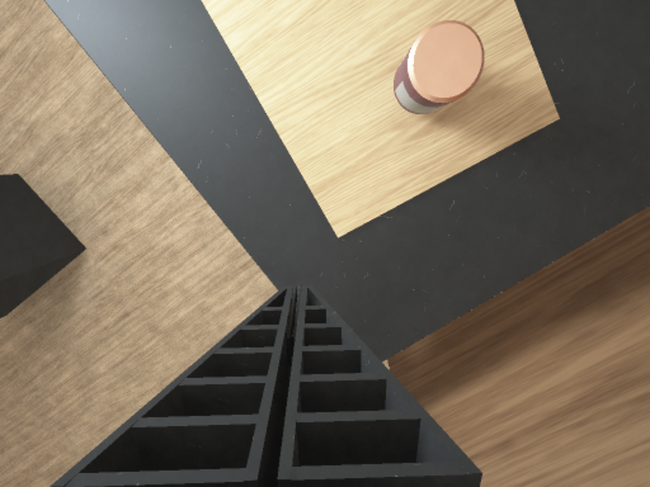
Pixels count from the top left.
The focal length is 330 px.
What's the as-the-crow-flies distance from the spot at x=144, y=354 to the can at x=439, y=67, in inches?
Approx. 59.9 inches
Along the viewing direction, how far away is the can at x=439, y=67, in inches?
Approx. 12.9 inches
Can you tell how far the spot at x=116, y=369 is from the camera, in inches?
Approx. 56.2 inches
Give the depth of the spot at x=542, y=350 relative to the camera. Measure in inches.
Approx. 24.1 inches
Tell me the distance from the camera to the spot at x=23, y=113. Measure in inches.
Approx. 46.1 inches
How far away does the spot at x=521, y=307 sit from the point where this was shot, in inches?
Approx. 29.1 inches
